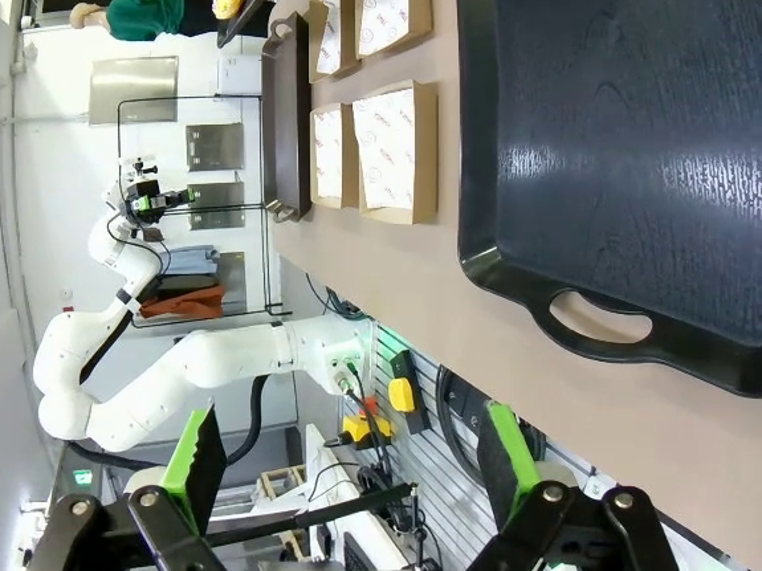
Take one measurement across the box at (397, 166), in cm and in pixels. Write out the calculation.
Real span: about 14.8 cm
Edge pixels: (394, 85), (400, 223)
Apparent span = sqrt((400 - 394)^2 + (223 - 85)^2) = 138 px
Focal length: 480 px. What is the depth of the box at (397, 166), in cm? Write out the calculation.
Distance from the camera = focal length * real span / apparent span = 480 * 14.8 / 138 = 51.5 cm
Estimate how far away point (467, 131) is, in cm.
36.7
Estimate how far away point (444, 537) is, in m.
0.778
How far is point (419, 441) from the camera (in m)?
0.846
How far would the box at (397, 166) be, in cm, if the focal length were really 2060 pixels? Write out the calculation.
Distance from the camera = focal length * real span / apparent span = 2060 * 14.8 / 138 = 220.9 cm
